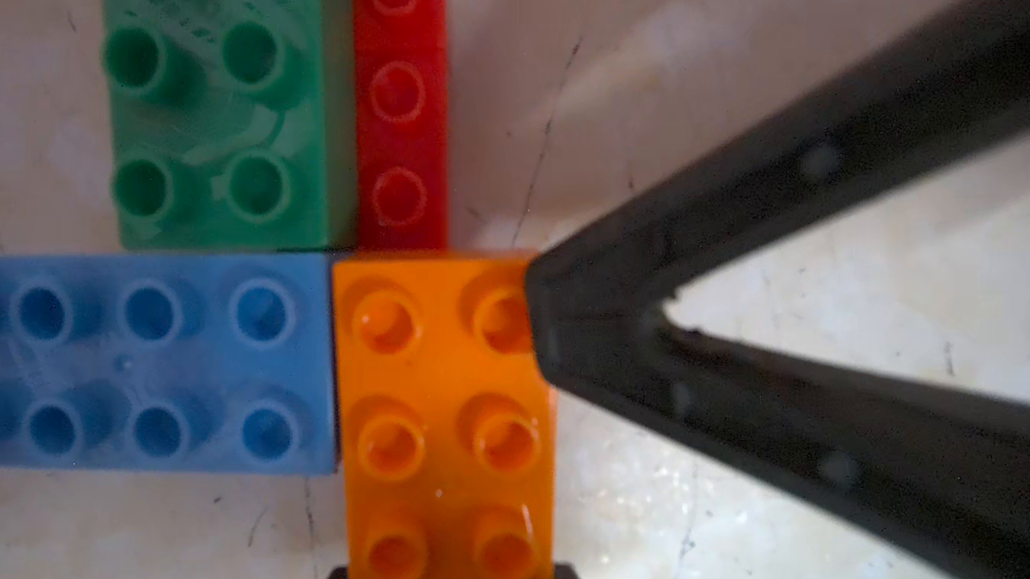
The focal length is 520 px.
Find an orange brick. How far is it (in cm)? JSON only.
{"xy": [448, 408], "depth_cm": 7.3}
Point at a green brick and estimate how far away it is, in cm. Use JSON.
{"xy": [193, 175], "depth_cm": 7.7}
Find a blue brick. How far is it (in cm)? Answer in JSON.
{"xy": [162, 360], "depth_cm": 7.3}
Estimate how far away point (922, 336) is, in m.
0.108
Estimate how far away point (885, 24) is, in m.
0.102
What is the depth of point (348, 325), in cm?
7.1
